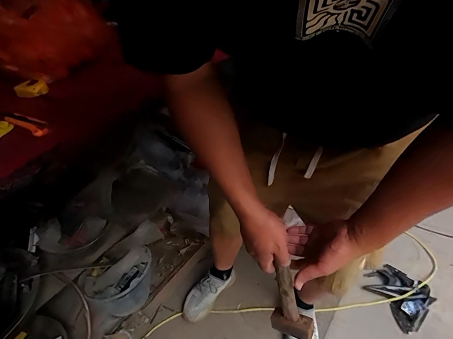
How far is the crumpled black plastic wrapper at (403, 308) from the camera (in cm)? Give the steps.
Edge pixels: (366, 274), (418, 330)
Actual span ≈ 30.7 cm
Span in pixels = √((418 − 366)² + (330 − 274)²) = 76 px
Focal length ≈ 270 px
Distance = focal length × actual span ÷ span in pixels = 270 × 30.7 ÷ 76 = 109.1 cm
